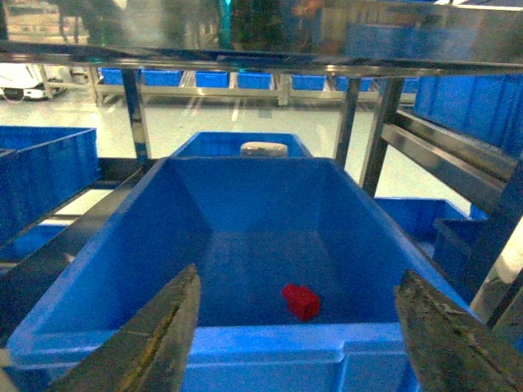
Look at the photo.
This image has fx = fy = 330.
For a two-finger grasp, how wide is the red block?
6.2 centimetres

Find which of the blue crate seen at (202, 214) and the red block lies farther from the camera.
the blue crate

